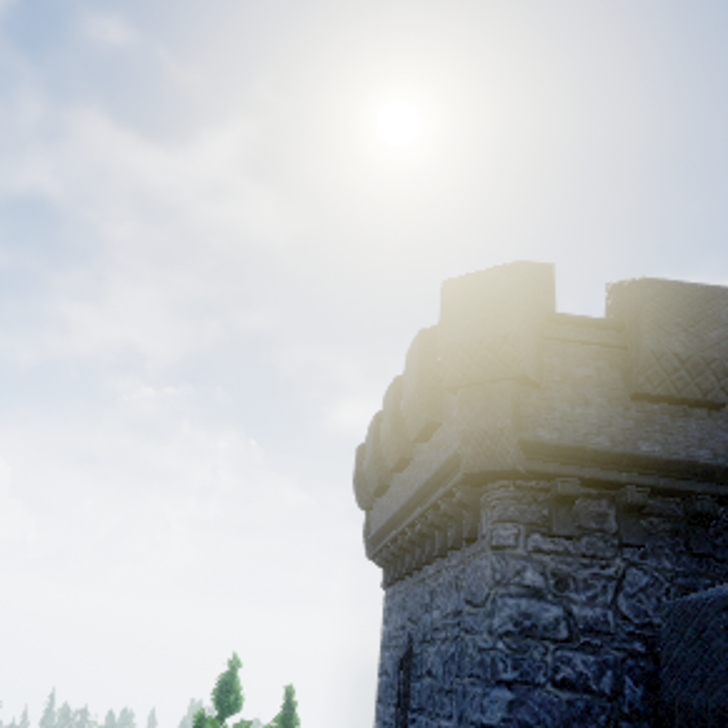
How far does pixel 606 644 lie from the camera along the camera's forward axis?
11.8 metres

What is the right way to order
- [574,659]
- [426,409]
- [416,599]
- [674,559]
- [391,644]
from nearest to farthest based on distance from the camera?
[574,659] → [674,559] → [426,409] → [416,599] → [391,644]

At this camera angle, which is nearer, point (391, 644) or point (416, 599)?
point (416, 599)

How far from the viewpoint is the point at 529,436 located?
39.8 feet

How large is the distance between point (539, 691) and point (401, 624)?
702cm

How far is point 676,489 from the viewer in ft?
40.5

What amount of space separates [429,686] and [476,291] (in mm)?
7290

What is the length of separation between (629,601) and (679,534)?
1.32 meters

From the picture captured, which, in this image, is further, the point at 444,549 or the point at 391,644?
the point at 391,644

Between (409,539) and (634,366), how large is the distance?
6.37m

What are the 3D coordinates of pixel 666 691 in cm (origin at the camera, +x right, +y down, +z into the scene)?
(358, 402, 1020)

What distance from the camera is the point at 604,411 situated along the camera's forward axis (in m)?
12.5

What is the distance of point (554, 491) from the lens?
40.2 ft

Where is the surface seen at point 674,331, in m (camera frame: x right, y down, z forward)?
(4.43, -0.43, 12.58)

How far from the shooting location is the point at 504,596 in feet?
38.9

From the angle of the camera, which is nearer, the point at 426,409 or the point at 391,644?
the point at 426,409

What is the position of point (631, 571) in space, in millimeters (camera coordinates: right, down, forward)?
(3771, 3060, 12189)

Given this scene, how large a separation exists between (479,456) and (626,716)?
13.2 feet

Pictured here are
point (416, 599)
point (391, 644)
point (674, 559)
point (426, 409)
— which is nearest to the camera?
point (674, 559)

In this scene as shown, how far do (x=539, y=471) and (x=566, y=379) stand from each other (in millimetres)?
1513

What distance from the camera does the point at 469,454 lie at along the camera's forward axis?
1238 centimetres

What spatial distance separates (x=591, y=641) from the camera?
1173cm

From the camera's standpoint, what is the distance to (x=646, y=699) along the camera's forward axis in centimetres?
1156
